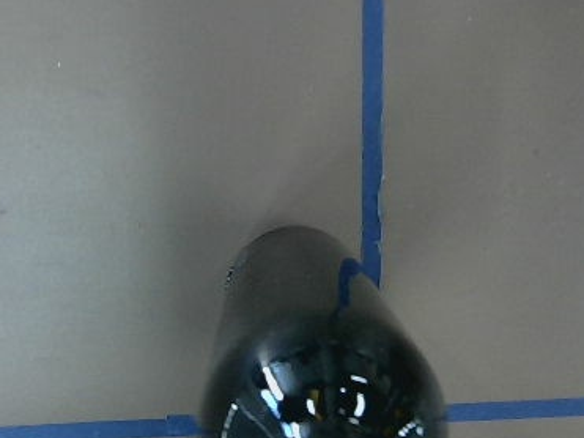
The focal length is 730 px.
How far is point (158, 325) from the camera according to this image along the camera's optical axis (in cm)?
35.6

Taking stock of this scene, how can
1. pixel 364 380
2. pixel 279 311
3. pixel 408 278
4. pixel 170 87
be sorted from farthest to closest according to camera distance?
pixel 408 278
pixel 170 87
pixel 279 311
pixel 364 380

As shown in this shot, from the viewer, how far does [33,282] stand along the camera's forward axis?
34.9cm

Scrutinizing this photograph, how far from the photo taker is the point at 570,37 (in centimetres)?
34.1

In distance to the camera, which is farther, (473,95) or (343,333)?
(473,95)

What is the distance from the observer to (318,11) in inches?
13.10

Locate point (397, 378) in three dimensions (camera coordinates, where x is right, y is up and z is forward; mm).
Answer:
(29, -44, 199)

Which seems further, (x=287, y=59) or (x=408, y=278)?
(x=408, y=278)

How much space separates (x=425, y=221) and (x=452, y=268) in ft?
0.091

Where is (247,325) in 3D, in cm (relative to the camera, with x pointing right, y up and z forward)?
(-1.3, -3.2, 22.1)

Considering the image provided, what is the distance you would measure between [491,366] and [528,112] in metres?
0.127

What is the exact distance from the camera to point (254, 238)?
0.351 m

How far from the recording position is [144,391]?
362mm

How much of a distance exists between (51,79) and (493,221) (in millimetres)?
219

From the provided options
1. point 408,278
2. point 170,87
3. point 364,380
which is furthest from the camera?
point 408,278

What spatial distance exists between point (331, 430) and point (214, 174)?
0.601 ft

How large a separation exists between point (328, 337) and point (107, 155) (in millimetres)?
180

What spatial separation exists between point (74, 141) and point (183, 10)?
0.257 feet

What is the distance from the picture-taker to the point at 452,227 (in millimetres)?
355

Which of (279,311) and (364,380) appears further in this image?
(279,311)

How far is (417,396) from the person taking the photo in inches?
7.92

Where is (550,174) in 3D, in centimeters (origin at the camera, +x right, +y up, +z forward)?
(12.4, 2.2, 35.3)

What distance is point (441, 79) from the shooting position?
1.120 feet
